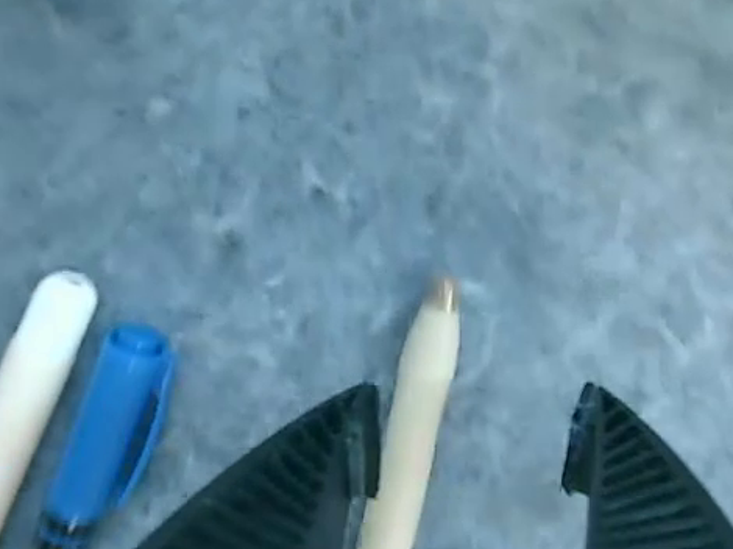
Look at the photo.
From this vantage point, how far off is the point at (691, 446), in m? 0.143 meters
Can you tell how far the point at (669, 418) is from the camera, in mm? 142 millimeters
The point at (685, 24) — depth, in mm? 131 millimeters
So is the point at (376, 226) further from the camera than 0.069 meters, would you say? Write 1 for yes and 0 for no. 1
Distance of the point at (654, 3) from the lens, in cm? 13.1 centimeters
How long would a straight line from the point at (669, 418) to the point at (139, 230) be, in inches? 4.6 inches
